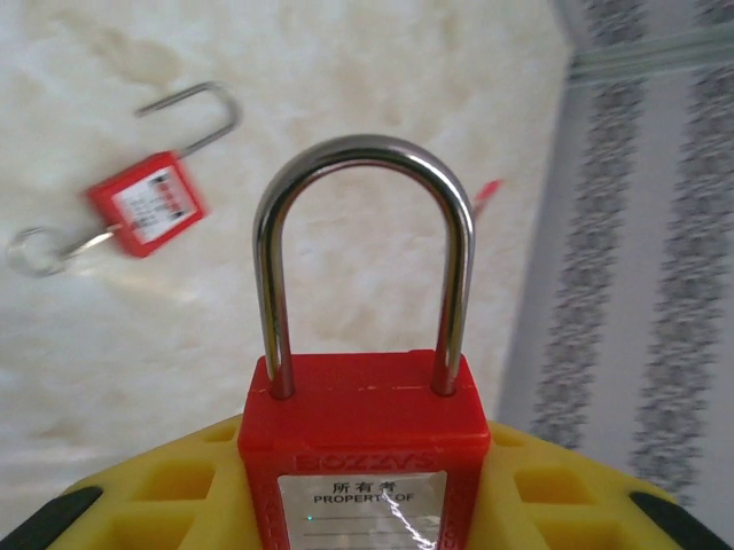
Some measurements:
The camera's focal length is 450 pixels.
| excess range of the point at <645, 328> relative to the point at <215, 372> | 34 cm |
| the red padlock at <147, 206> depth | 22 cm |
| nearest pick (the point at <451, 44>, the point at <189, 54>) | The point at <189, 54> |
